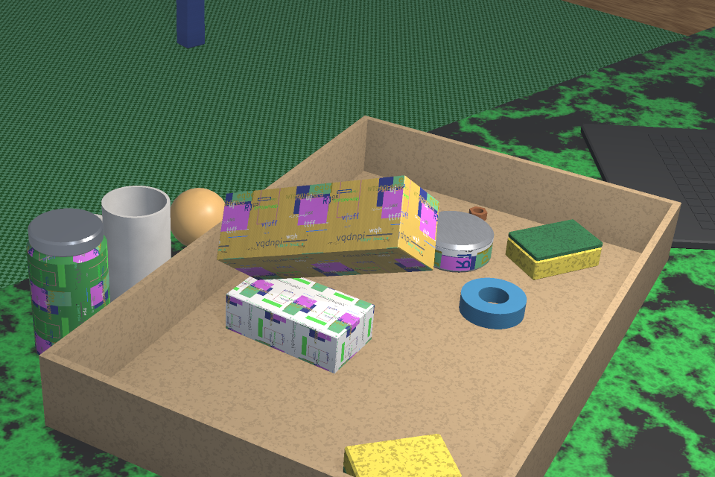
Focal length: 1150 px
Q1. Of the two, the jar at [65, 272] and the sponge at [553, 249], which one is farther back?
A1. the sponge

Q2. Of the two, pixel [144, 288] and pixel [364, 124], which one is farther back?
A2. pixel [364, 124]

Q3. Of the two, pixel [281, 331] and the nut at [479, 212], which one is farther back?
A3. the nut at [479, 212]

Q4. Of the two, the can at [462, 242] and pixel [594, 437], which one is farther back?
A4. the can at [462, 242]

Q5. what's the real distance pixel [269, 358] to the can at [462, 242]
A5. 0.27 m

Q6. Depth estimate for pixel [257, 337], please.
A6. 1.12 m

